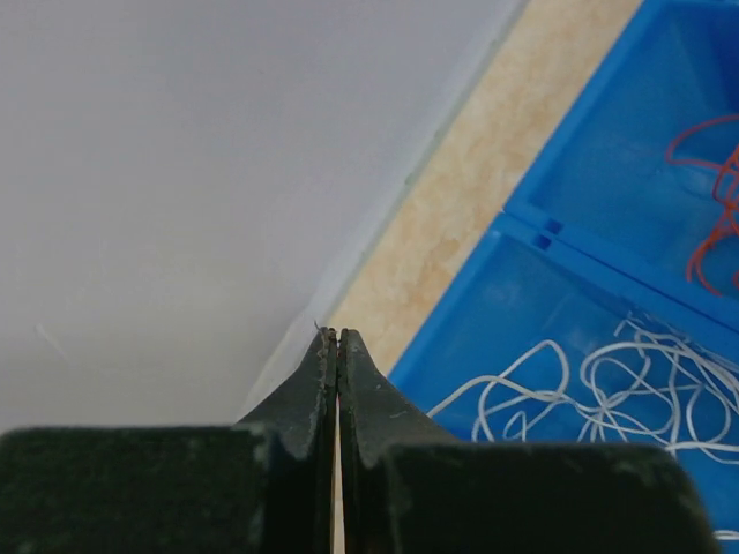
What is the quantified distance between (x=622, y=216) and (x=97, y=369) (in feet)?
1.563

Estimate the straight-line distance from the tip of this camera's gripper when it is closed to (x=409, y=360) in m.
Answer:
0.181

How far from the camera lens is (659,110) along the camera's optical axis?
0.330m

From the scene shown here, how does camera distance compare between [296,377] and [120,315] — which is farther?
[120,315]

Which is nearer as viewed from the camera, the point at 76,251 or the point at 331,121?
the point at 76,251

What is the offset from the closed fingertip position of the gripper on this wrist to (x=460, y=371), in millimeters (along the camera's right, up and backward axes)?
(70, -44, -194)

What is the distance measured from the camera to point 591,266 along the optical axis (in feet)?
0.875

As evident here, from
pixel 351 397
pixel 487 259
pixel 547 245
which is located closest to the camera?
pixel 351 397

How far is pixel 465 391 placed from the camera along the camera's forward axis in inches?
13.97

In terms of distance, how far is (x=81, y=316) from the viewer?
43.7 cm

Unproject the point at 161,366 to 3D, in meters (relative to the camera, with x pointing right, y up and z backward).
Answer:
(-0.218, -0.093, -0.508)

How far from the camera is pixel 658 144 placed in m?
0.347

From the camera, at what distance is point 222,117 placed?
426mm

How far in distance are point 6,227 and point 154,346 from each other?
17.7 cm

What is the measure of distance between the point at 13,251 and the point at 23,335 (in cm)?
8.1

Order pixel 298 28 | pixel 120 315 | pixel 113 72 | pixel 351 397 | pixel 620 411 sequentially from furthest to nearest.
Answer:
1. pixel 120 315
2. pixel 298 28
3. pixel 113 72
4. pixel 620 411
5. pixel 351 397

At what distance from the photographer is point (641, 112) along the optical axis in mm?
320

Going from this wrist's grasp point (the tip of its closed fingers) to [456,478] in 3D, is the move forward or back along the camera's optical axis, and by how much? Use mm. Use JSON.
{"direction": "back", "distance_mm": 117}

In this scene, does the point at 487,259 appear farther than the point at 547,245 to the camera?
Yes

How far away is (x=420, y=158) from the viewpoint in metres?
0.547

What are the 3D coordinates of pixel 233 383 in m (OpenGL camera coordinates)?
(-0.159, -0.125, -0.574)

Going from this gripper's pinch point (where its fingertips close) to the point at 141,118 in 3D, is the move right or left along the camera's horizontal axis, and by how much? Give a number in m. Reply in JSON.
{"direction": "left", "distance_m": 0.175}

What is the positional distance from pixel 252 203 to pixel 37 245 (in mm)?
188

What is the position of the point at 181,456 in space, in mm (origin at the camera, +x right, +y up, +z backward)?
(-12, -12, -32)

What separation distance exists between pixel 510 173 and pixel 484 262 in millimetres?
176

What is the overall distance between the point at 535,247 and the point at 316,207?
285 millimetres

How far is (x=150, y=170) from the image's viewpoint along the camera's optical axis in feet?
1.354
